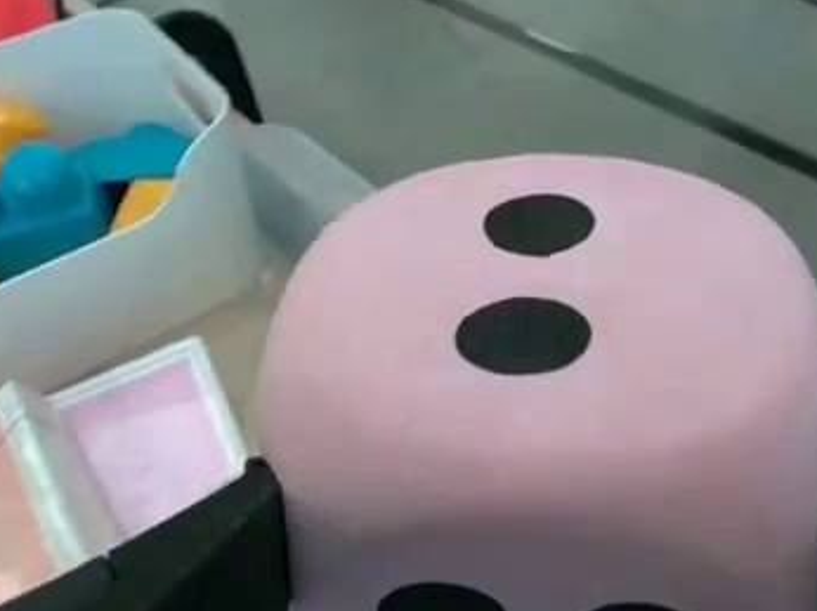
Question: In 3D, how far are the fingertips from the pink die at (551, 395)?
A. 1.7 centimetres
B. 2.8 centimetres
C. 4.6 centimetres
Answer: B

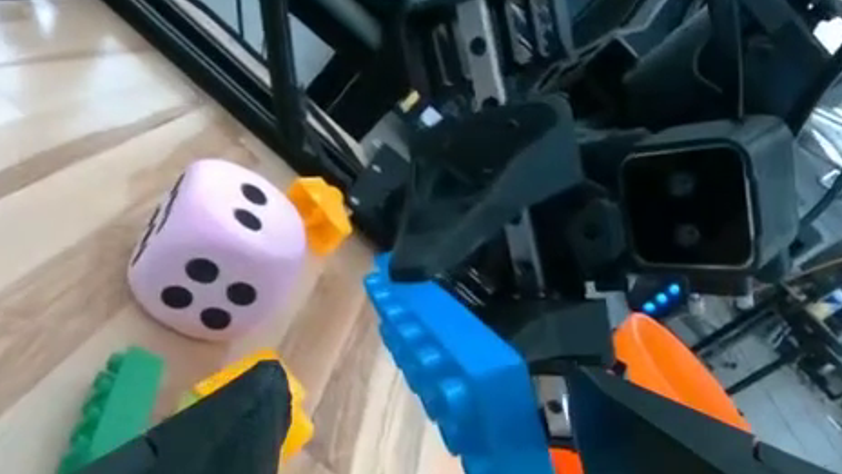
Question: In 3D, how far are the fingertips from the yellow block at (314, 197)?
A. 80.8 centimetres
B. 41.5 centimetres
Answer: B

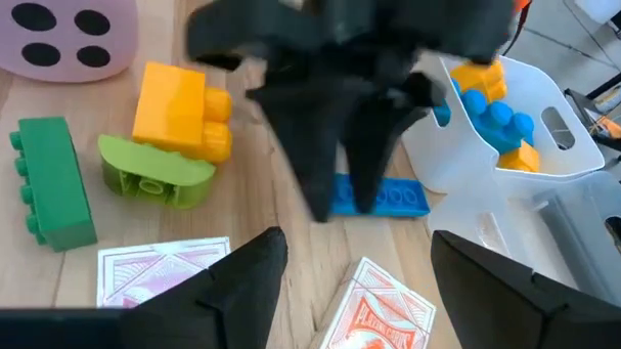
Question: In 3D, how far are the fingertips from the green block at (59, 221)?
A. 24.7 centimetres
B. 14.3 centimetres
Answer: B

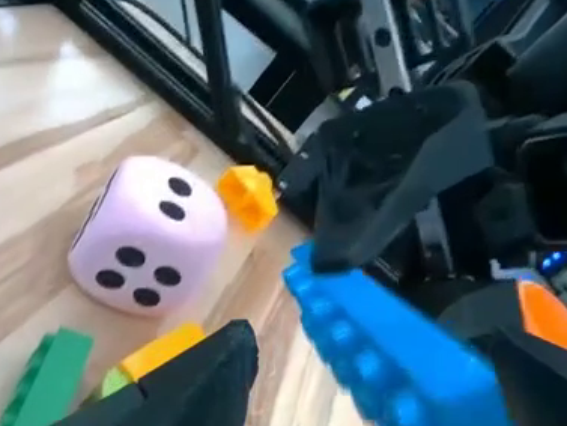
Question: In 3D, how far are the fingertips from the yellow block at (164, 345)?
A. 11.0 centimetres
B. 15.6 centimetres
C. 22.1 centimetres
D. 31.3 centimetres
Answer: C

